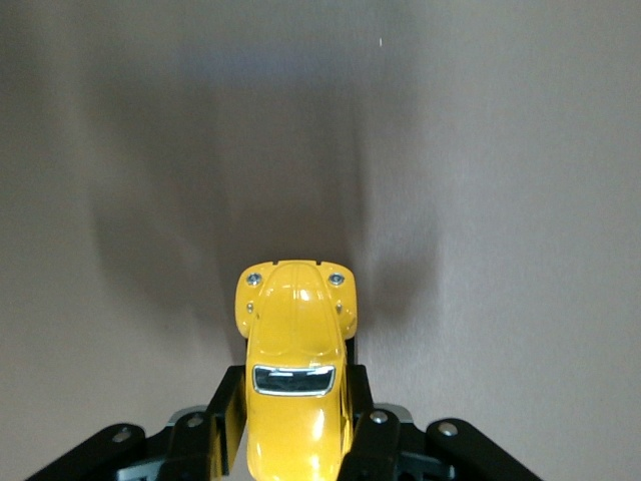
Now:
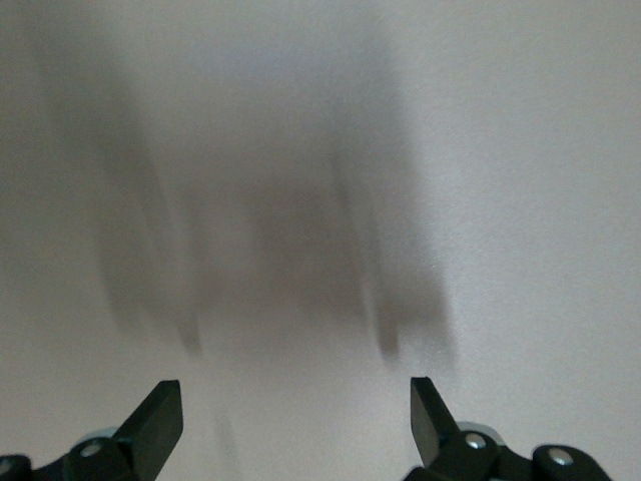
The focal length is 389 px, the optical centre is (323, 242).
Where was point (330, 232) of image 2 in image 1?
out of view
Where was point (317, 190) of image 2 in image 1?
out of view
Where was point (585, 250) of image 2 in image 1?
out of view
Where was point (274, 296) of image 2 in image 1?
out of view
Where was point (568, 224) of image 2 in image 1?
out of view
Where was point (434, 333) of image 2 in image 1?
out of view
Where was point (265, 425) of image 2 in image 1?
out of view
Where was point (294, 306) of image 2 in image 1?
out of view
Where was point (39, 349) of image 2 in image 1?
out of view
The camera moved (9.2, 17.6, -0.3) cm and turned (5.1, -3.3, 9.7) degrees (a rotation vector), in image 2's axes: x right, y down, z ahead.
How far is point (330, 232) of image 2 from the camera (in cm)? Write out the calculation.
In image 1: out of view, so can't triangulate
Estimated depth ≈ 17.3 cm
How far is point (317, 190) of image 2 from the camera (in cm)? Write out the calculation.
In image 1: out of view, so can't triangulate
Estimated depth ≈ 17.1 cm
